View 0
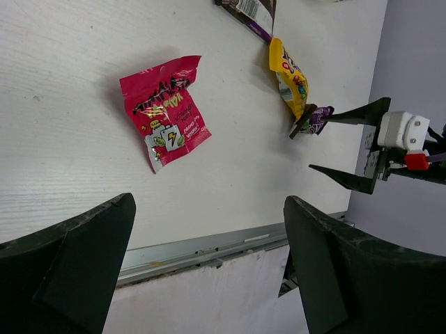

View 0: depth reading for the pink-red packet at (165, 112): 26.3 cm.
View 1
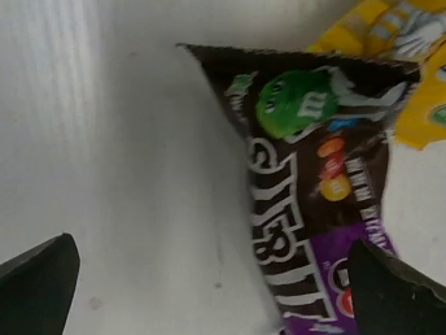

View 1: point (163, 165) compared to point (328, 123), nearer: Point (328, 123).
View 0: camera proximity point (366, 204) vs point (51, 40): Point (51, 40).
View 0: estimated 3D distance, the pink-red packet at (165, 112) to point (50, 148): 10.3 cm.
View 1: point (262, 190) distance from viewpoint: 15.5 cm.
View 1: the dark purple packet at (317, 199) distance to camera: 15.2 cm.
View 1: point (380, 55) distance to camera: 13.4 cm.
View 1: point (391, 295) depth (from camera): 11.0 cm.
